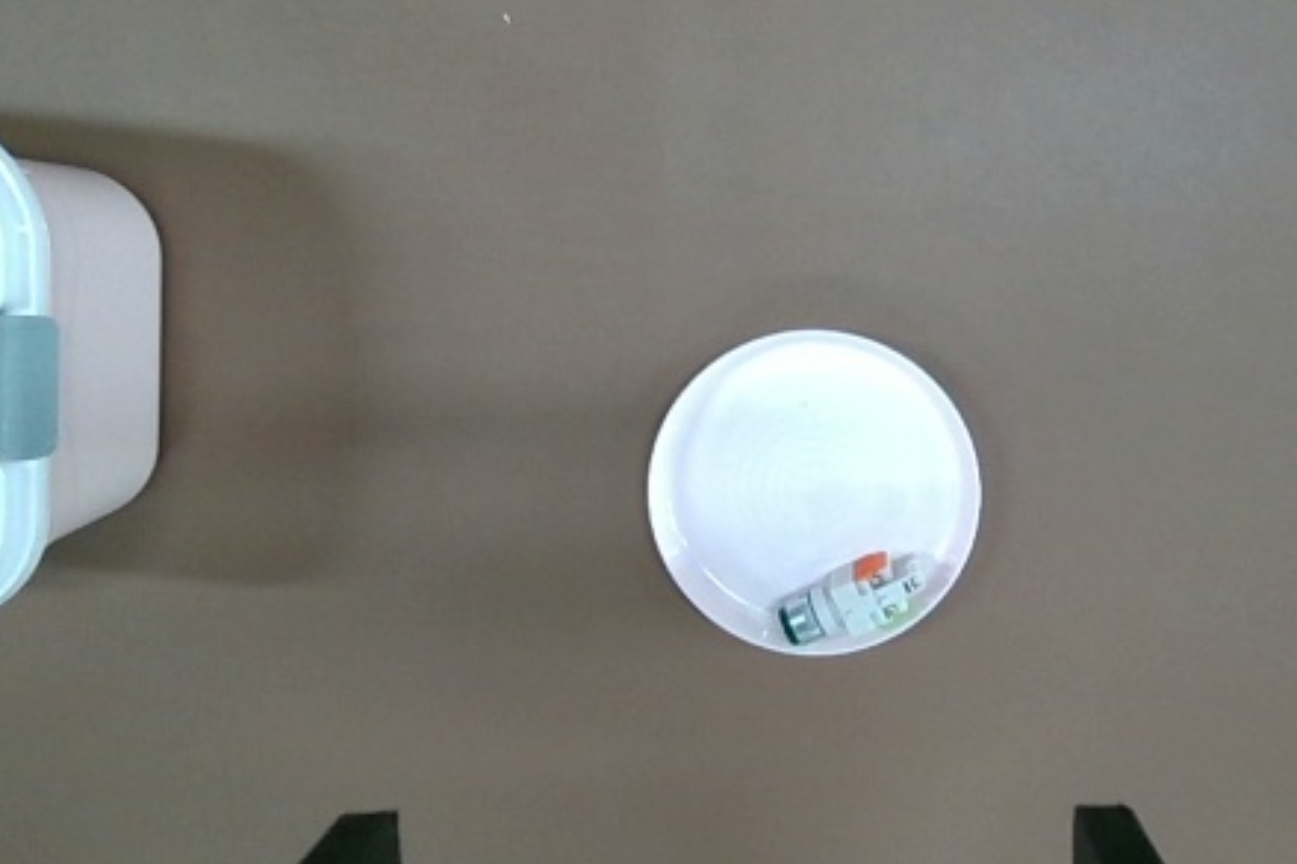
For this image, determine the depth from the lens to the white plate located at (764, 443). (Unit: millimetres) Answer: 639
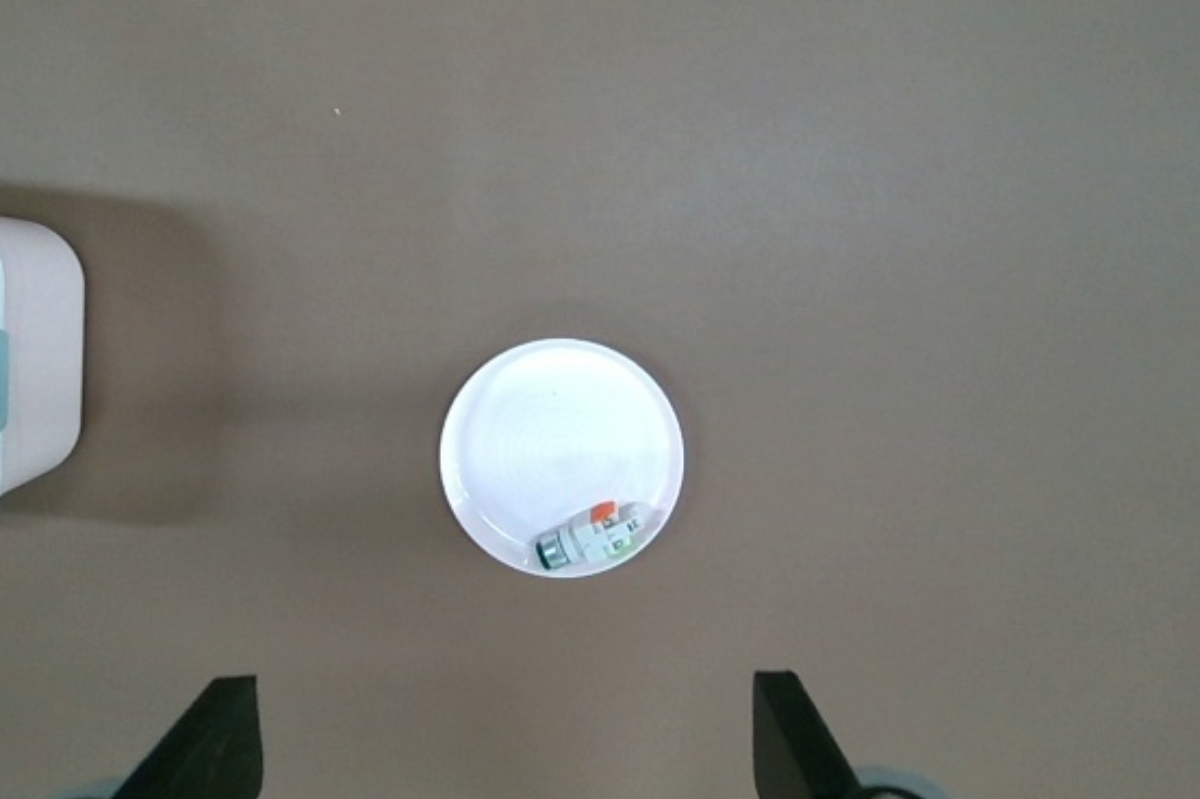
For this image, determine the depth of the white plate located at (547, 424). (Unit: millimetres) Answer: 641
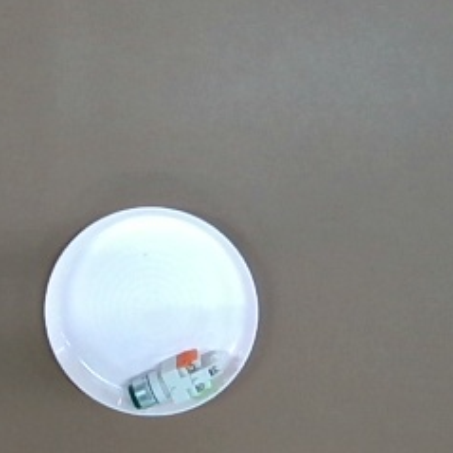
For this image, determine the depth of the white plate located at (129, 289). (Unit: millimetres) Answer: 641
